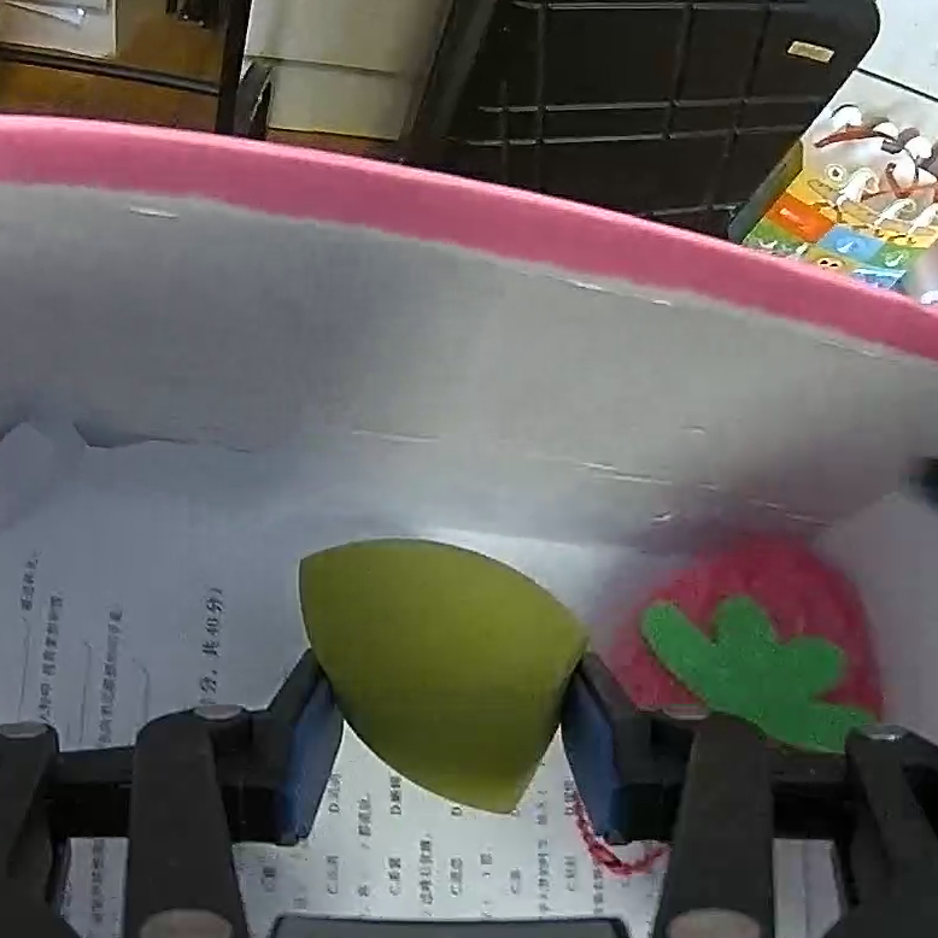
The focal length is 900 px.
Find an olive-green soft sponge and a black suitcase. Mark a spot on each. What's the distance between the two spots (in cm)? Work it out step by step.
Olive-green soft sponge: pixel (439, 668), depth ~ 13.4 cm
Black suitcase: pixel (657, 35), depth ~ 67.5 cm
Offset across the image ~ 42.5 cm
Depth offset = 67.5 - 13.4 = 54.1 cm
Distance = sqrt(offset across the image**2 + depth offset**2) = sqrt(42.5**2 + 54.1**2) = 68.8 cm
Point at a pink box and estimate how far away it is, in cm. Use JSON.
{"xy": [390, 185], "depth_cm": 11.1}
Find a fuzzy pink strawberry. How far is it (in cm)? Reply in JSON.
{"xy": [772, 635], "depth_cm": 18.3}
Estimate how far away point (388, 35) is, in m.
0.941
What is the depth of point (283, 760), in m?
0.101
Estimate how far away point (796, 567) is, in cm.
19.4
